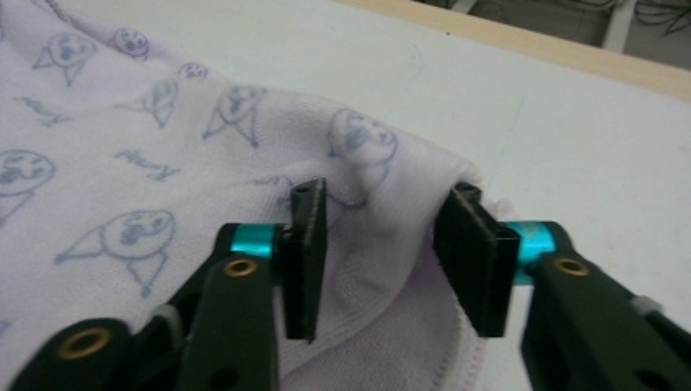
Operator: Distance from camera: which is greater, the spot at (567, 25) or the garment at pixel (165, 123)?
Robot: The more distant is the spot at (567, 25).
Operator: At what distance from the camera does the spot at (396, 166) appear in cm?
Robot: Maybe 10.4 centimeters.
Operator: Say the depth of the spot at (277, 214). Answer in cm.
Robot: Estimated at 14.5 centimeters.
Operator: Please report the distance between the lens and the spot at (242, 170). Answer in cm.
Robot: I'd say 15.6 centimeters.
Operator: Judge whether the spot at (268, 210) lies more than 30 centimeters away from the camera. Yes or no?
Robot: No.
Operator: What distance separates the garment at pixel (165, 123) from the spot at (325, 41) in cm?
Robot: 14.8 centimeters
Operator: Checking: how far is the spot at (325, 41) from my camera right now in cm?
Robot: Estimated at 27.5 centimeters.
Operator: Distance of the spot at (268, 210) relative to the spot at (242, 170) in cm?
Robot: Straight line: 2.4 centimeters.
